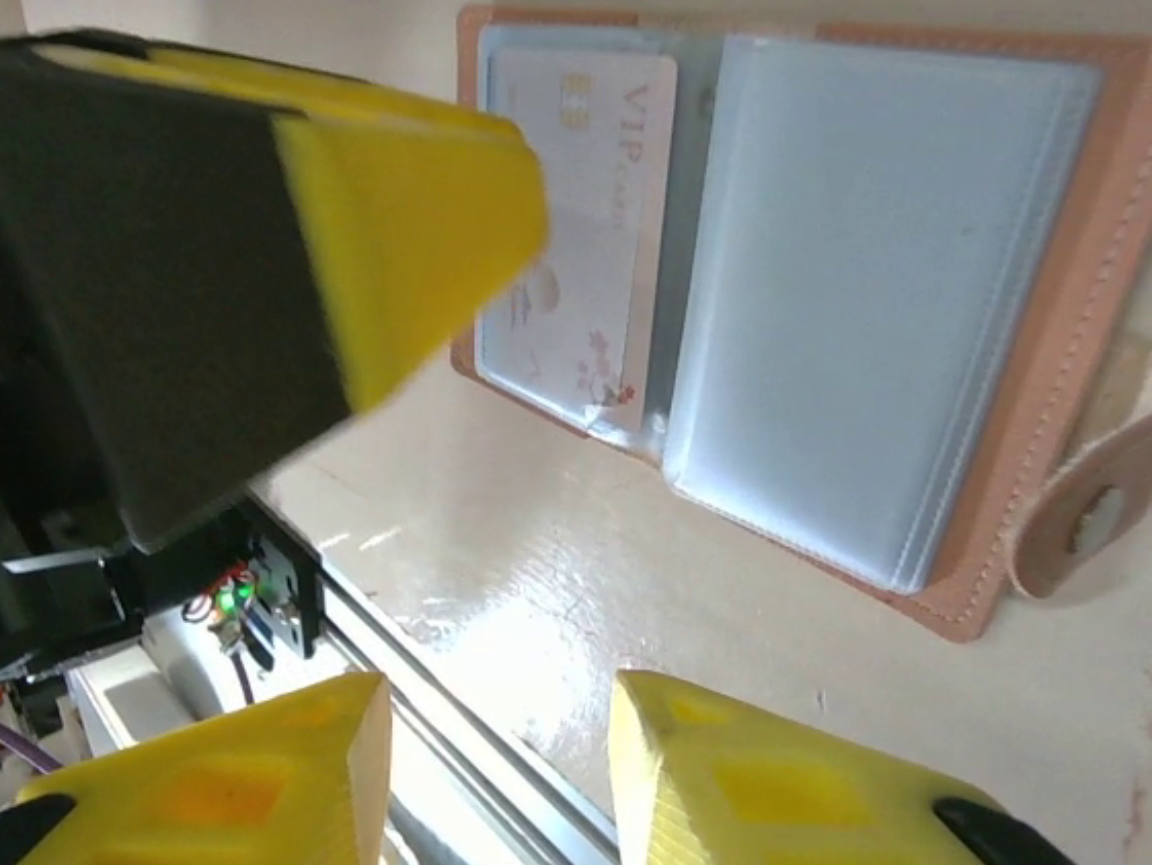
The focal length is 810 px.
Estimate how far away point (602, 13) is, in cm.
17.9
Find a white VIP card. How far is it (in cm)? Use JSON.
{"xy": [565, 340], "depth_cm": 20.7}
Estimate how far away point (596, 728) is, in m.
0.257
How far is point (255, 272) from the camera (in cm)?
9.2
